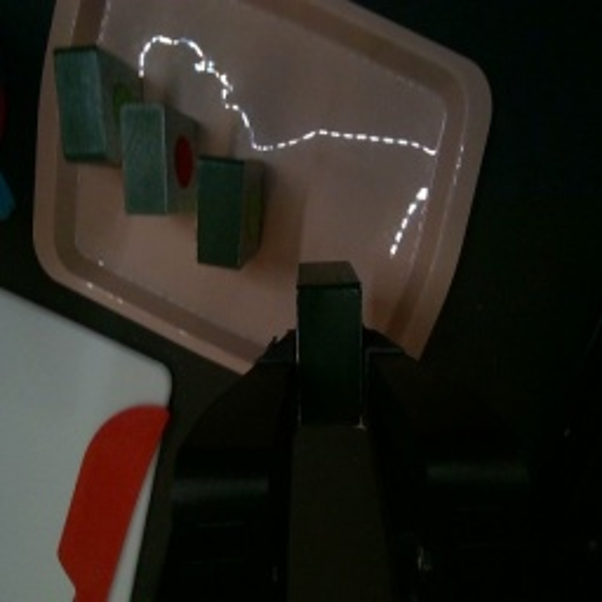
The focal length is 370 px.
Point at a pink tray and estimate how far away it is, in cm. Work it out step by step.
Position in the image: (353, 106)
Endpoints: (36, 185), (473, 185)
Size in the image = 473 - 36 = 437 px
Real size ~ 23.3 cm
Distance from the camera = focal length * real size / size in the image = 370 * 23.3 / 437 = 19.7 cm
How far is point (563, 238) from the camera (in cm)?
18.2
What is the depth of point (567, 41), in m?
0.17
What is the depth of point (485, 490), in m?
0.07
